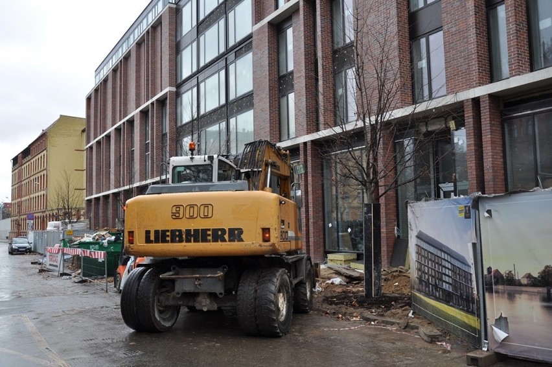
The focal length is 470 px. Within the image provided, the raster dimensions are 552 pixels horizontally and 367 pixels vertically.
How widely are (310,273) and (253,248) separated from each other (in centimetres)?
346

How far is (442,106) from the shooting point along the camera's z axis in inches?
533

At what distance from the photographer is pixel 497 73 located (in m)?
12.9

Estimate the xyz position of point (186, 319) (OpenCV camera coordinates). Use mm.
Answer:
(-1751, 2661, 9188)

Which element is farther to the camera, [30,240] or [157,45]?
[30,240]

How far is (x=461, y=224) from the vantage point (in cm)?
632

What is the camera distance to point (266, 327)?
7.13 meters

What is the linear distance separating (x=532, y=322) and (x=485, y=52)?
961 centimetres

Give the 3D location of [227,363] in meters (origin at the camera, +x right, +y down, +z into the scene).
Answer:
(-0.62, 2.30, 6.04)

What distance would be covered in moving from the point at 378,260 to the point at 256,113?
12976mm

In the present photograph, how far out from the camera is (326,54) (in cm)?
1772

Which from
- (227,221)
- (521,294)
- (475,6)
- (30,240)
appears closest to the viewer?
(521,294)

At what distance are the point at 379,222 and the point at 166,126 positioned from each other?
23432 mm

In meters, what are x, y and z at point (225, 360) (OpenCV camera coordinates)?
(-0.67, 2.32, 6.19)

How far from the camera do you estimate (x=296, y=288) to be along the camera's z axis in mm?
9445

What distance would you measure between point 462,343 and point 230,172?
4.66 metres

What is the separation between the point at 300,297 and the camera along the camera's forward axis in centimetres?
943

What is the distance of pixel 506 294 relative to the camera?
5582mm

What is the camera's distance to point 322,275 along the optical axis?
13969 millimetres

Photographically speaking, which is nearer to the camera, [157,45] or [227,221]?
[227,221]

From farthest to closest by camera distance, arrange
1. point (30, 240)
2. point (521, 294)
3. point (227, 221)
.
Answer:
point (30, 240) → point (227, 221) → point (521, 294)

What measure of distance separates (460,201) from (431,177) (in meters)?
8.36

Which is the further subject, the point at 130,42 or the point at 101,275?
the point at 130,42
